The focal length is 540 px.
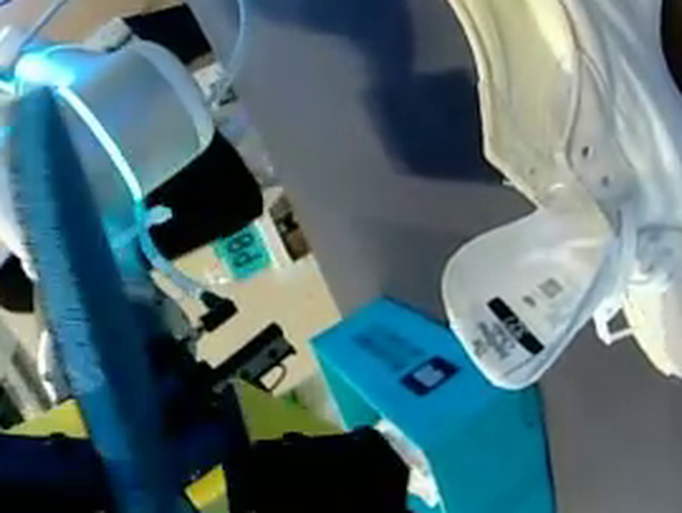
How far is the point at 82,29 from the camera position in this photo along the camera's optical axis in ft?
5.953

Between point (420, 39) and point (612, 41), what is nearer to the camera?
point (612, 41)

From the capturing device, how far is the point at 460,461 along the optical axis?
0.510 meters

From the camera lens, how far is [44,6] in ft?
5.597

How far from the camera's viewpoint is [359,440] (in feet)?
0.301

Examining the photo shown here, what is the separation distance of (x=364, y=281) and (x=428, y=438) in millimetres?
426

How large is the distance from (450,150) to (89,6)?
194.2 cm

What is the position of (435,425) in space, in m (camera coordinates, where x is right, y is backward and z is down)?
(0.103, -0.519, 0.169)

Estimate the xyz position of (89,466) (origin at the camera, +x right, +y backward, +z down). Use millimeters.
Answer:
(-38, -76, 36)

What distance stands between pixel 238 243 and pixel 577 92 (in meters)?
1.730

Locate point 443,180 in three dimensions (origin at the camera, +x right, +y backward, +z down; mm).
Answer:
(102, -515, -70)

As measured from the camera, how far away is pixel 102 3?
182.5 cm

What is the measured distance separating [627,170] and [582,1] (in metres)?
0.068

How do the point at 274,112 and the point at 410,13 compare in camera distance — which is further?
the point at 274,112

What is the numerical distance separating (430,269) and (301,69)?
0.302 m

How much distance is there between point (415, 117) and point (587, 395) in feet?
1.014

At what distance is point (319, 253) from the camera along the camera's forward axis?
106.8 cm

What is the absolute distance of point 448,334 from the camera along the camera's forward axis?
665 mm

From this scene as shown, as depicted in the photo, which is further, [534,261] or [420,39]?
[420,39]

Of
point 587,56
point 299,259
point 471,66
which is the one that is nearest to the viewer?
point 587,56

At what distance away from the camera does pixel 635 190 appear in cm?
20.0

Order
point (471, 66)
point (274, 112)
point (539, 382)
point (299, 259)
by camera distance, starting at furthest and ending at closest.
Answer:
point (299, 259) > point (274, 112) > point (539, 382) > point (471, 66)

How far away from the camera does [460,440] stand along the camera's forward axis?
506 millimetres
